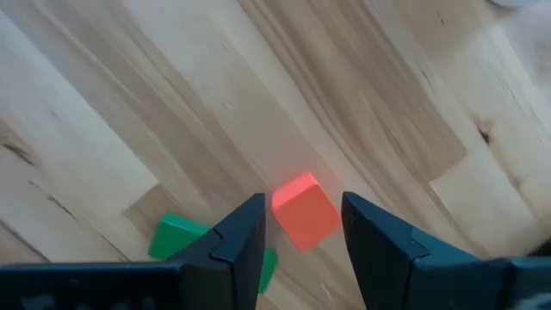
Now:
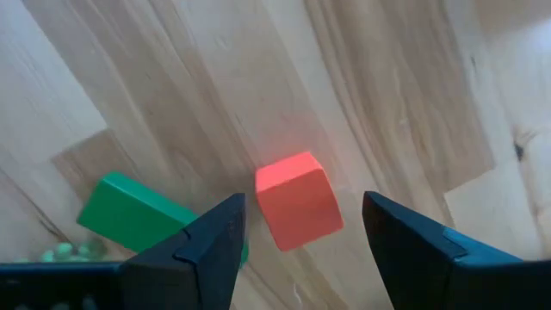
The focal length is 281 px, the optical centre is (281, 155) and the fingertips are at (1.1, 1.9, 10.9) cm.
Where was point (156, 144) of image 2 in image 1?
[194, 187]
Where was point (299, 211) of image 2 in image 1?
[305, 217]
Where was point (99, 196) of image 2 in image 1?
[160, 233]
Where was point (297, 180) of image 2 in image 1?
[301, 195]
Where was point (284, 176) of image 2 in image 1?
[291, 194]
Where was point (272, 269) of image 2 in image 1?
[299, 269]
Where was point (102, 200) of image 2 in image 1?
[162, 235]
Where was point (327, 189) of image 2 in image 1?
[324, 197]
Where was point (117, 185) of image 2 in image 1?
[172, 222]
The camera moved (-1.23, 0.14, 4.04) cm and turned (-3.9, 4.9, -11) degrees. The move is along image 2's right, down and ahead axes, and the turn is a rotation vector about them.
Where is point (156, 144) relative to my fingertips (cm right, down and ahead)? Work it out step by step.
Same point in image 1: (194, 187)
Lens distortion: small
Corrected for the turn = (194, 187) rotated by (3.9, -4.9, 11) degrees = (165, 149)
Parallax in x = 165 - 156 = 9 px, too small to triangulate
Estimated depth ≈ 13.4 cm
Right of the camera = (x - centre x) · depth / focal length = (156 - 281) · 13.4 / 281 = -6.0 cm
Down from the camera = (y - centre y) · depth / focal length = (144 - 155) · 13.4 / 281 = -0.5 cm
Offset = (right, down, depth) - fingertips = (-6.0, -0.5, 13.4) - (1.1, 1.9, 10.9) = (-7.1, -2.4, 2.5) cm
Between the fingers? no
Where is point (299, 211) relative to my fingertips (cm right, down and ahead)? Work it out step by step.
Same point in image 1: (305, 217)
Lens distortion: small
Corrected for the turn = (305, 217) rotated by (3.9, -4.9, 11) degrees = (271, 198)
Parallax in x = 271 - 299 = -28 px
Pixels from centre = 271 - 281 = -10 px
Depth = (focal length · move right - pixels from centre · move ahead) / parallax = (281 · (-1.23) - (-10) · 4.04) / (-28) = (-345.63 - (-40.4)) / (-28) = -305.23 / (-28) = 10.9 cm
Right of the camera = (x - centre x) · depth / focal length = (299 - 281) · 10.9 / 281 = 0.7 cm
Down from the camera = (y - centre y) · depth / focal length = (211 - 155) · 10.9 / 281 = 2.2 cm
Offset = (right, down, depth) - fingertips = (0.7, 2.2, 10.9) - (1.1, 1.9, 10.9) = (-0.4, 0.3, 0.0) cm
Between the fingers? yes
